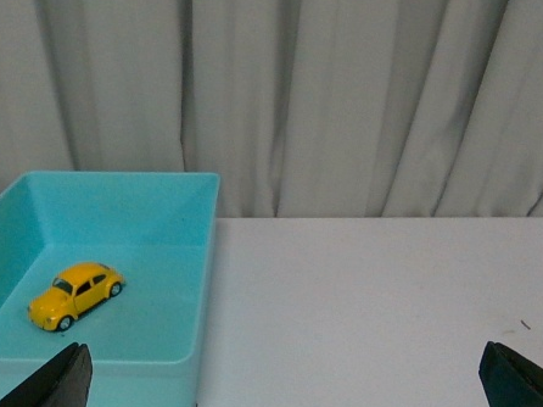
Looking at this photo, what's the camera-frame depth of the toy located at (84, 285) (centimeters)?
46.9

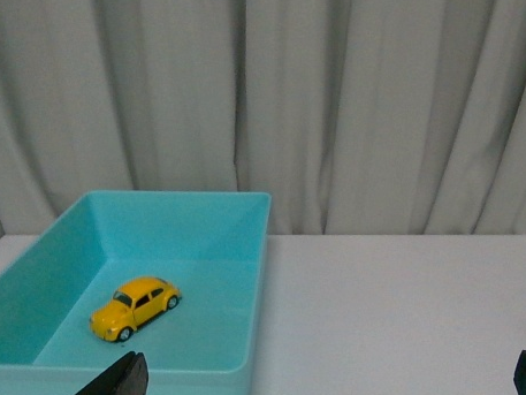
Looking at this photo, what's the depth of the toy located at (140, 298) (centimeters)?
46.4

